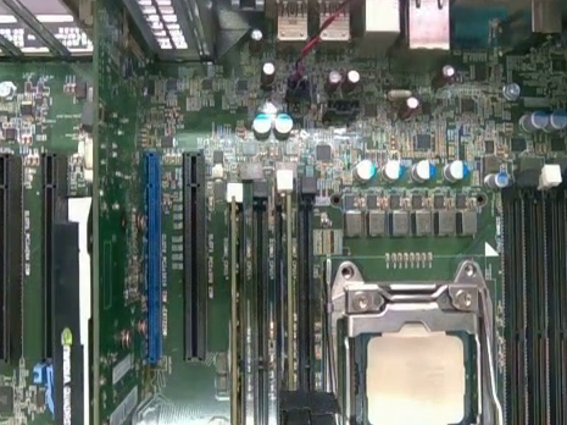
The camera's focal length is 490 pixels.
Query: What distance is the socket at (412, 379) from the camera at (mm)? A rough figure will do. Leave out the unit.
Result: 208
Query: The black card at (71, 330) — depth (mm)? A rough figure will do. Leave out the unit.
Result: 142
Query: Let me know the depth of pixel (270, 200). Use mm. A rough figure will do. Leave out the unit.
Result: 213
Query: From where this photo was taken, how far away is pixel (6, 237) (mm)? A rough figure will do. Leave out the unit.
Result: 204
